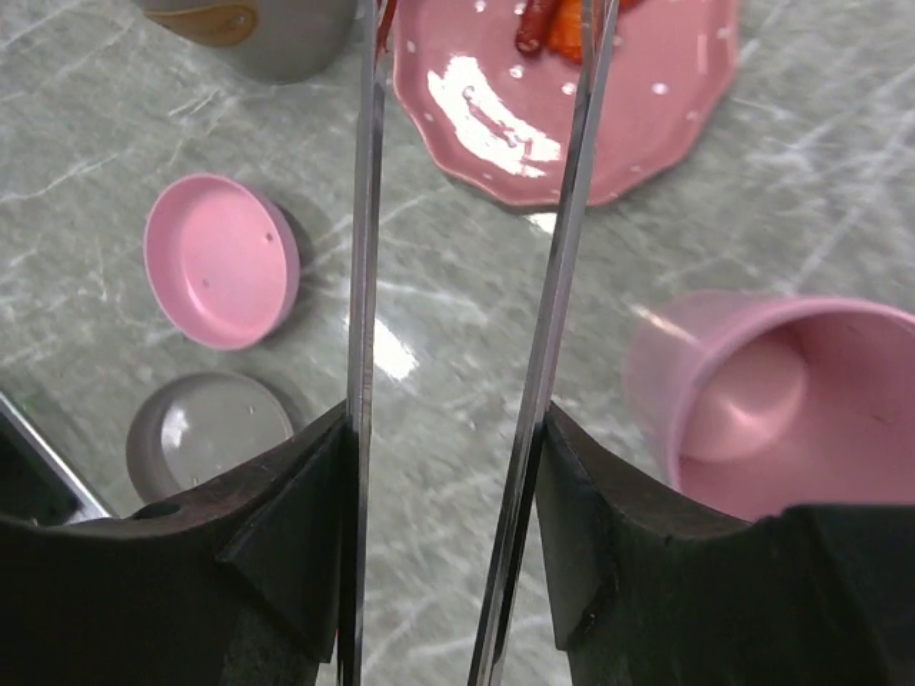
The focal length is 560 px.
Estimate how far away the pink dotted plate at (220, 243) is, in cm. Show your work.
Real span: about 11.2 cm
Edge pixels: (222, 177), (222, 349)
Span in the image = 349 - 177 = 172 px
Depth = focal length * real span / span in the image = 560 * 11.2 / 172 = 36.5 cm
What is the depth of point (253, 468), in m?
0.096
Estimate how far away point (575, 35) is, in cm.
31.6
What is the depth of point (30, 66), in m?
0.400
